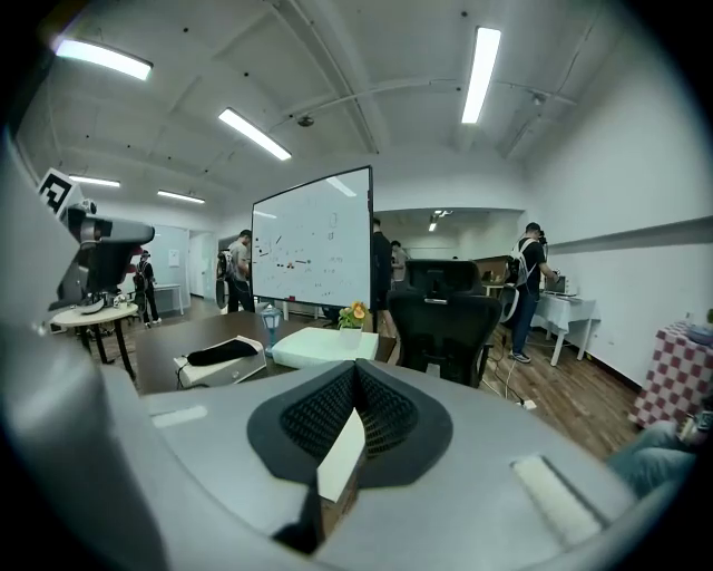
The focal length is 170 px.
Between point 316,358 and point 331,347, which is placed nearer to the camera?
point 316,358

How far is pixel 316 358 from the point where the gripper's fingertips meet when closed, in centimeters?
41.3

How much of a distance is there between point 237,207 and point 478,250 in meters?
7.395

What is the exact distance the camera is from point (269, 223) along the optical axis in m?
1.302

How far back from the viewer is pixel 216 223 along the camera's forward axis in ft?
15.125

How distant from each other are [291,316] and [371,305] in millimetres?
2809

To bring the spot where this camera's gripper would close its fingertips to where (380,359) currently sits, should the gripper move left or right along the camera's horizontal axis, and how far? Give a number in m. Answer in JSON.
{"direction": "right", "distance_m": 0.091}

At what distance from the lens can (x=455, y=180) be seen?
2430 millimetres

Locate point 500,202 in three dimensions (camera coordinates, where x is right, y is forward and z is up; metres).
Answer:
(2.447, 2.191, 1.316)

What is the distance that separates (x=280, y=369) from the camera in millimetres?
476

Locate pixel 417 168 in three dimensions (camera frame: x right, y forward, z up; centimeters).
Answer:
(109.8, 263.5, 201.0)

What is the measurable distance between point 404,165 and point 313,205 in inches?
100.47

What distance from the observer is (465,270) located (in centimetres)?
58.6

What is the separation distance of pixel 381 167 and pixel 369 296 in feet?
9.625

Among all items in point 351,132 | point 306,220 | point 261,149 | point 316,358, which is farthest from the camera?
point 261,149

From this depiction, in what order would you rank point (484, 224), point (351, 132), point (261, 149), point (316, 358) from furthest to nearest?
point (484, 224)
point (261, 149)
point (351, 132)
point (316, 358)

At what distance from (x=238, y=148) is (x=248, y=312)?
372.7cm

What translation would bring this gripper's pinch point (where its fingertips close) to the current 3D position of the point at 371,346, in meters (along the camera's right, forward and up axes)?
(0.057, 0.429, -0.167)

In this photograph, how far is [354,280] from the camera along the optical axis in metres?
1.008

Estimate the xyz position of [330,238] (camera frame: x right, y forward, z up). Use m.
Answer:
(-0.169, 1.062, 0.270)

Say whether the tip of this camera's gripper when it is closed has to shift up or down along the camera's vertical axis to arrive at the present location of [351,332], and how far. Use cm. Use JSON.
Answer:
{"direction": "down", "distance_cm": 10.9}

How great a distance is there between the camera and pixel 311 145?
2.804 m

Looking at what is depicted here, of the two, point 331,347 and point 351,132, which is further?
point 351,132

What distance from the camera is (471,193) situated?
7.743ft

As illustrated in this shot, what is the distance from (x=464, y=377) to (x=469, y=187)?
2.991 meters

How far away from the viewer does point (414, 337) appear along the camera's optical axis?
0.844 metres

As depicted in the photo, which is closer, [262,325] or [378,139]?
[262,325]
